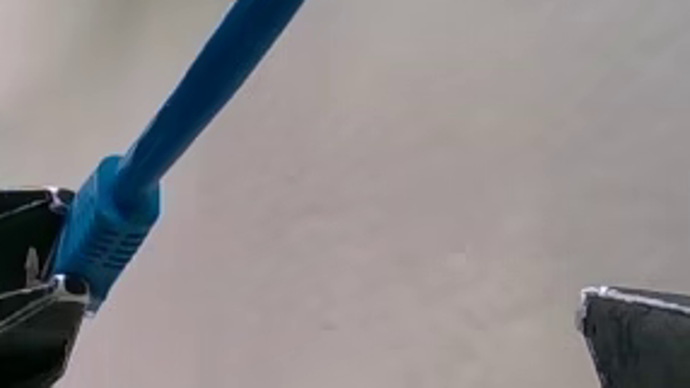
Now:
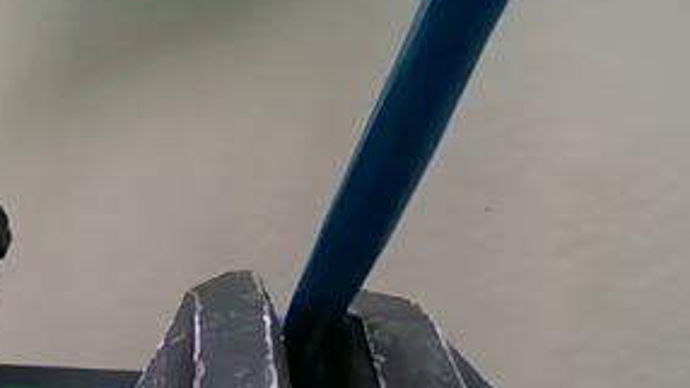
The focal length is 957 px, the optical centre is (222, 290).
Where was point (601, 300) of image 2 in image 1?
[562, 35]
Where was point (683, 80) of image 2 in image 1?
out of view
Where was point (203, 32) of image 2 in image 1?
out of view
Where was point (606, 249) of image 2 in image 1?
out of view
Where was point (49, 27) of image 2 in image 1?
out of view
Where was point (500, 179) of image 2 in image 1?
out of view
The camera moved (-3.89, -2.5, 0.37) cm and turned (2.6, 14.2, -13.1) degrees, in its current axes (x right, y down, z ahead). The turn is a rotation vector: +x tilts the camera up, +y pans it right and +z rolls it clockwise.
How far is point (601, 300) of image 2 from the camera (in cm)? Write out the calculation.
In image 1: (562, 35)
Lens distortion: small
Corrected for the turn = (562, 35) rotated by (-2.6, -14.2, 13.1) degrees = (352, 146)
Disparity in x = 352 − 601 = -249 px
Pixels from centre = 352 − 222 = 130 px
Depth = (focal length × move right − pixels from centre × move ahead) / disparity = (957 × (-3.89) − 130 × 0.37) / (-249) = (-3722.73 − 48.1) / (-249) = -3770.83 / (-249) = 15.1 cm
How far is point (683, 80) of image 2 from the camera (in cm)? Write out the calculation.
In image 1: out of view, so can't triangulate
Estimated depth ≈ 15.7 cm
